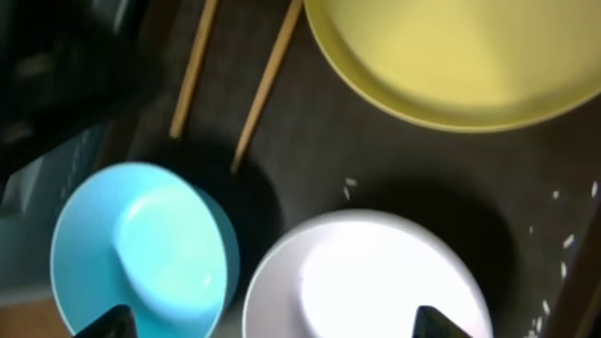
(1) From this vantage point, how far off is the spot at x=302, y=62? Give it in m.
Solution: Approximately 0.305 meters.
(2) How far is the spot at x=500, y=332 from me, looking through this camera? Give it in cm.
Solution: Approximately 27.0 centimeters.
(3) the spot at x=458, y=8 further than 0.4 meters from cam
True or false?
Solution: False.
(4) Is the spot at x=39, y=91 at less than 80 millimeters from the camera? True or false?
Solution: False.
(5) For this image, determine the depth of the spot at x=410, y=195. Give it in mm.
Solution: Approximately 285 millimeters.
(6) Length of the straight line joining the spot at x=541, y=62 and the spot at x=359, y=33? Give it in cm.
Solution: Approximately 9.7 centimeters.
